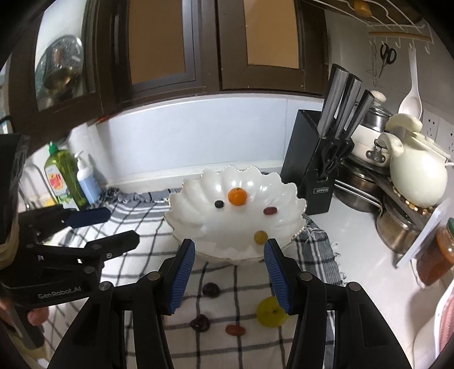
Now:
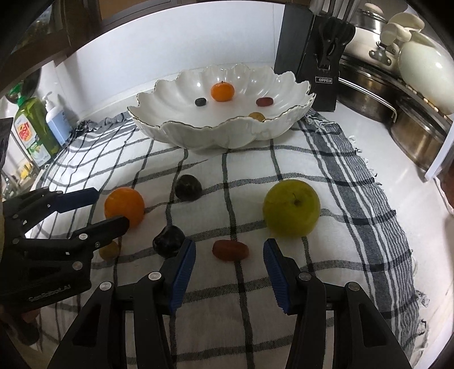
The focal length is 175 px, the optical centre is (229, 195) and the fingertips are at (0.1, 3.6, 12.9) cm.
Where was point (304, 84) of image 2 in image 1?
[302, 202]
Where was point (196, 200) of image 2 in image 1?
[216, 298]
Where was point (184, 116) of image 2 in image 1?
[206, 218]
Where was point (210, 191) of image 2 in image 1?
[225, 291]
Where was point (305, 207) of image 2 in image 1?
[279, 314]
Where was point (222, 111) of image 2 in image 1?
[235, 215]
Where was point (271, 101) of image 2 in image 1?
[276, 210]
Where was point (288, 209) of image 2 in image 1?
[269, 315]
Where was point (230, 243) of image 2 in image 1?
[235, 326]
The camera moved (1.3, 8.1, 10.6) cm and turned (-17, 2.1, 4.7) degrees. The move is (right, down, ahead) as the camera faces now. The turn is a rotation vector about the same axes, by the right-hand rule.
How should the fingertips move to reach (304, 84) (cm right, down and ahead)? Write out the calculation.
In image 1: (302, 202)
Lens distortion: too large to triangulate
Depth ≈ 21.9 cm
Right of the camera ≈ 11.8 cm
Down from the camera ≈ -17.6 cm
From the fingertips = (right, down, depth) - fingertips = (11.8, -17.6, 21.9) - (0.1, 3.6, 12.9) = (11.7, -21.2, 9.0) cm
If I closed now, would that point be between the fingertips? no
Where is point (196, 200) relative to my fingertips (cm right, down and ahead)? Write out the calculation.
In image 1: (216, 298)
Lens distortion: too large to triangulate
Depth ≈ 17.8 cm
Right of the camera = (x - centre x) × depth / focal length = (196 - 229) × 17.8 / 175 = -3.4 cm
Down from the camera = (y - centre y) × depth / focal length = (200 - 195) × 17.8 / 175 = 0.5 cm
From the fingertips = (right, down, depth) - fingertips = (-3.4, 0.5, 17.8) - (0.1, 3.6, 12.9) = (-3.5, -3.1, 4.9) cm
If I closed now, would that point be between the fingertips? no
